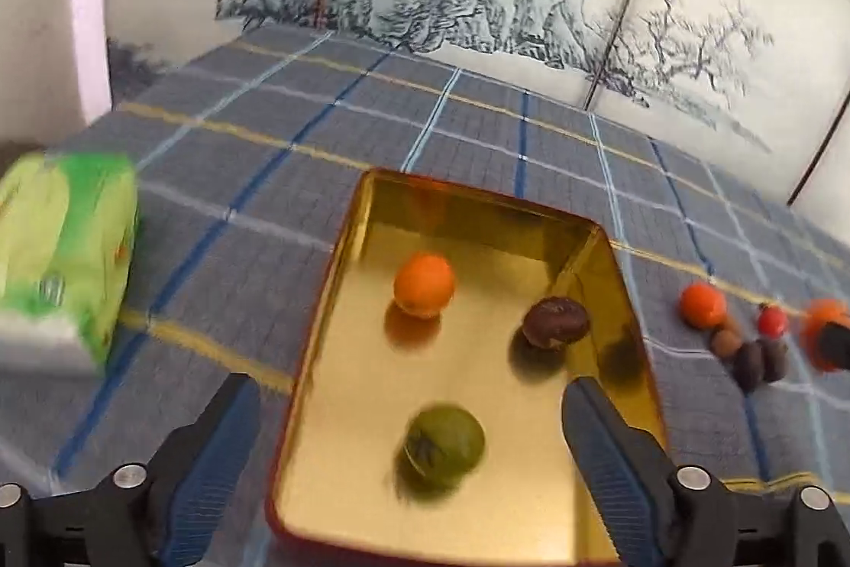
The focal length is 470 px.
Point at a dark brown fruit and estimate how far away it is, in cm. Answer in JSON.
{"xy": [554, 324], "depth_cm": 26.8}
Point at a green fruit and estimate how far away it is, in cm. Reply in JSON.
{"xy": [442, 447], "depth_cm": 19.2}
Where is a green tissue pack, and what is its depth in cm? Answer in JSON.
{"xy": [50, 263], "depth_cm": 18.7}
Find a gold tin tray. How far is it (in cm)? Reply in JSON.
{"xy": [333, 332], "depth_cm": 26.4}
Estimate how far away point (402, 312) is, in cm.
28.6
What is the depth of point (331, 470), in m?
0.203
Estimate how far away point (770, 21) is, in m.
0.557
